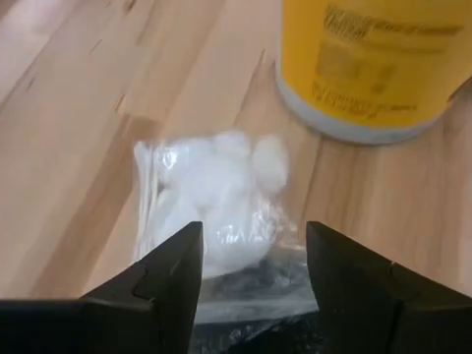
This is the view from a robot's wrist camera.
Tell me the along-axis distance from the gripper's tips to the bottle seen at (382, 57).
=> That'd be 1.6 in.
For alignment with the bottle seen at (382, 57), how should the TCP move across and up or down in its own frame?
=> It's 2.0 in to the right and 2.3 in up.
